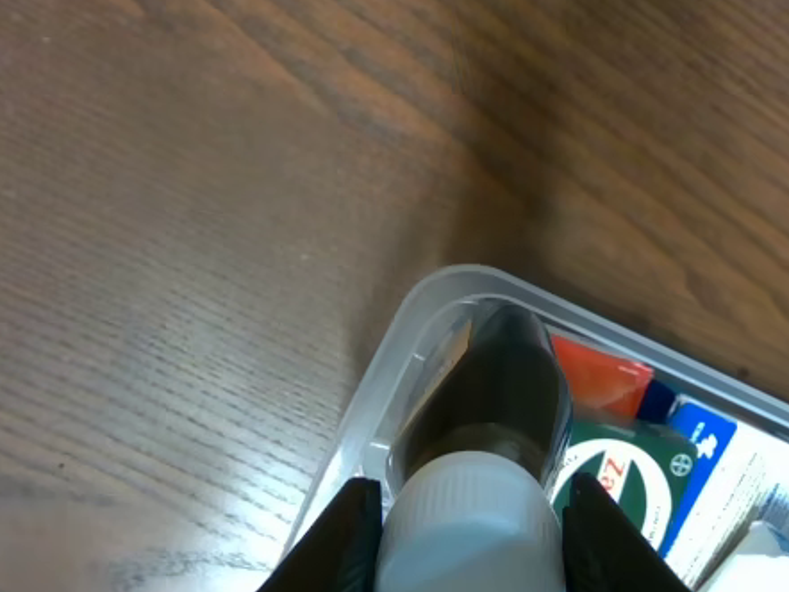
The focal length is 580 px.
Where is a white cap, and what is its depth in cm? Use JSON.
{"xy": [470, 562], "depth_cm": 7.2}
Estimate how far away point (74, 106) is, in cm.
21.1
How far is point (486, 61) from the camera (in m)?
0.23
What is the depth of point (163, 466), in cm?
23.9
